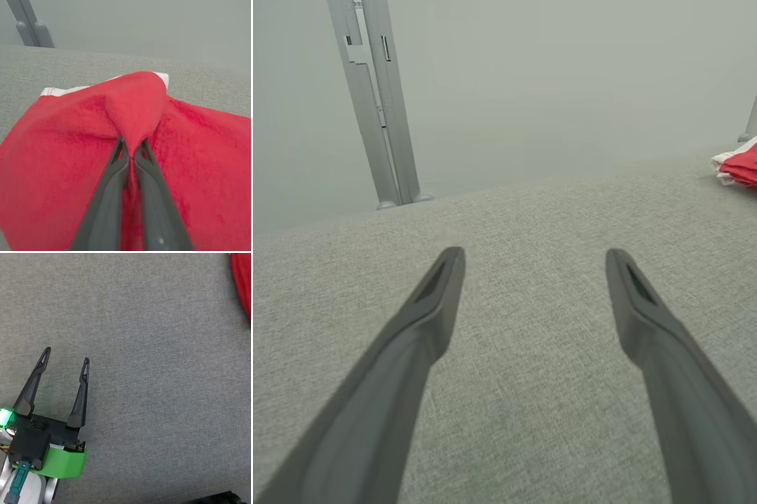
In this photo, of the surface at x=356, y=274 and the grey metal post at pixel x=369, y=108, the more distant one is the grey metal post at pixel x=369, y=108.
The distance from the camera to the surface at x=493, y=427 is 13.5 cm.
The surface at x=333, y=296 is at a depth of 20.7 cm.
